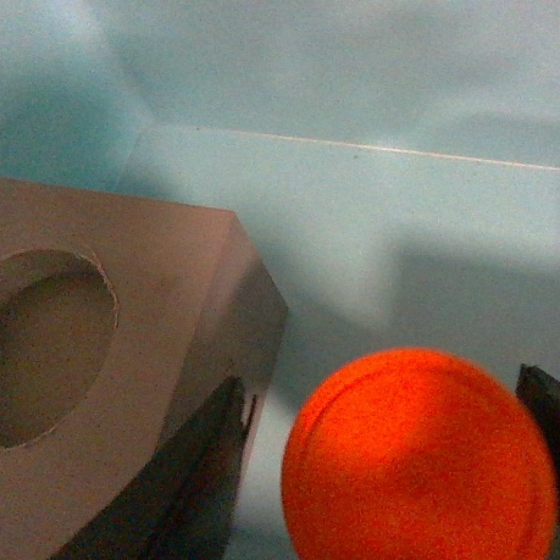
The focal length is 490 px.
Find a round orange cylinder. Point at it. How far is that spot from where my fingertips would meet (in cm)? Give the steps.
Where the fingertips would meet: at (358, 382), depth ~ 10.0 cm
Round orange cylinder: at (420, 458), depth ~ 8.1 cm
Ahead = object depth - fingertip depth = 8.1 - 10.0 = -1.9 cm
Right of the fingertips ~ 0.9 cm
Down from the fingertips ~ 0.8 cm
Distance = sqrt(ahead**2 + right**2 + down**2) = sqrt((-1.9)**2 + 0.9**2 + 0.8**2) = 2.2 cm
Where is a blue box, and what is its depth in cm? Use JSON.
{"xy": [356, 72], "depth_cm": 20.6}
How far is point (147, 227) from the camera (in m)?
0.133
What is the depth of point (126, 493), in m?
0.068
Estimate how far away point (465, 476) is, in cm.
7.9
